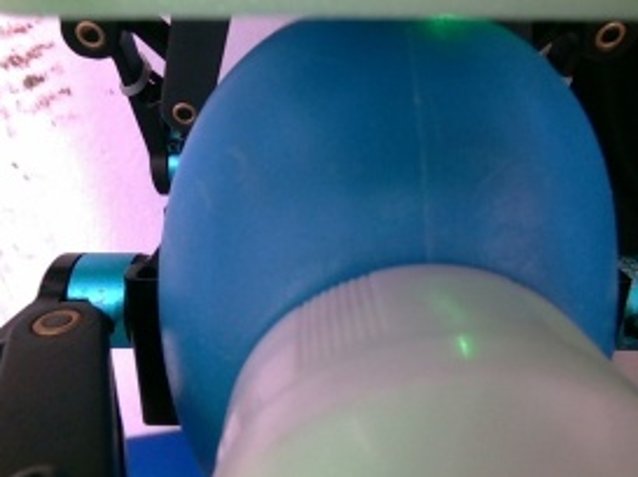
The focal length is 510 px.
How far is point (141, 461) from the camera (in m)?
0.29
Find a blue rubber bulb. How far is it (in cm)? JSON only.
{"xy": [393, 150], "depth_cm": 7.7}
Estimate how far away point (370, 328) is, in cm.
6.2
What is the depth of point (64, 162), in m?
0.26
